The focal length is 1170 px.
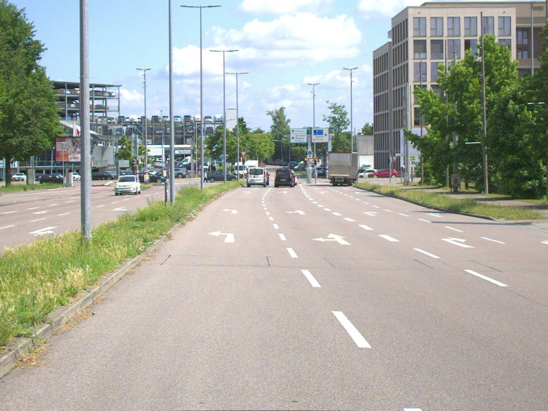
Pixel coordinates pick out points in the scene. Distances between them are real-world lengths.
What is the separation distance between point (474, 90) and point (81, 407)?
73008 millimetres

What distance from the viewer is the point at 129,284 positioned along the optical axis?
1649 cm

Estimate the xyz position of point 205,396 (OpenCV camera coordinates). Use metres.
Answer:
(-0.47, 1.29, 7.99)

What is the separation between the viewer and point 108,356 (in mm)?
9696

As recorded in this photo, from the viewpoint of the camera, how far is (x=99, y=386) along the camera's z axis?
830 centimetres

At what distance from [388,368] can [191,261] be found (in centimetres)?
1190

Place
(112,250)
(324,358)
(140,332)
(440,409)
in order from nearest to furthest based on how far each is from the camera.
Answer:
(440,409), (324,358), (140,332), (112,250)

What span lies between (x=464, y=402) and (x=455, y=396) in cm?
30

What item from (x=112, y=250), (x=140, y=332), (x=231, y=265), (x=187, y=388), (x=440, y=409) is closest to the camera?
(x=440, y=409)

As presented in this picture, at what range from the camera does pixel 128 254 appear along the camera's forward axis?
19.2 metres

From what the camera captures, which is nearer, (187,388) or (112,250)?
(187,388)

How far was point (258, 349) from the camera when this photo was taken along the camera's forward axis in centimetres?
1031

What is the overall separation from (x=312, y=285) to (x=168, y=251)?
7361 millimetres

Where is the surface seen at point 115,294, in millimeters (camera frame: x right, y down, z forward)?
(-2012, 1125, 14835)

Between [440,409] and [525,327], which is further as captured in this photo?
[525,327]

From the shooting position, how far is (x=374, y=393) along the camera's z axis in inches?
321

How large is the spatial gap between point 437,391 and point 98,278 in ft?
24.2

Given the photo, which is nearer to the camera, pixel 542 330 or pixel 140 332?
pixel 140 332

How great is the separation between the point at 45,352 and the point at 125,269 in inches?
307

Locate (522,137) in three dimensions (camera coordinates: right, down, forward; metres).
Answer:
(13.64, -3.72, 64.60)

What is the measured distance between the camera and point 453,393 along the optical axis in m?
8.34

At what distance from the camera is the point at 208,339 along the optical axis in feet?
35.8

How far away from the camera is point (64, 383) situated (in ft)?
27.7
